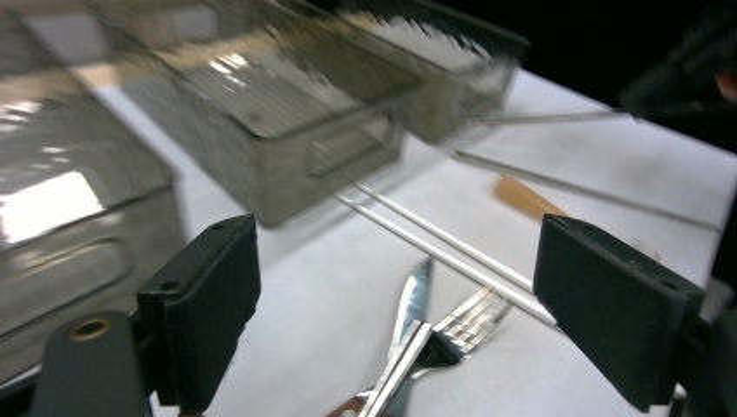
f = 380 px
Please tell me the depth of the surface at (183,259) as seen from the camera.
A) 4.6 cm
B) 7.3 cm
B)
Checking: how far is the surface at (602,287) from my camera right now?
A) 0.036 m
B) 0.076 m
B)
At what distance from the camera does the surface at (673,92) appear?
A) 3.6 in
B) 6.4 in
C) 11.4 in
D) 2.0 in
C)
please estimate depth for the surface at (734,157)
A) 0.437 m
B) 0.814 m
A)
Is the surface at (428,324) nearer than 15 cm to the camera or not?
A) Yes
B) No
B)
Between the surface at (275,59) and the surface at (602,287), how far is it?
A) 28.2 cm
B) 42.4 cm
B)
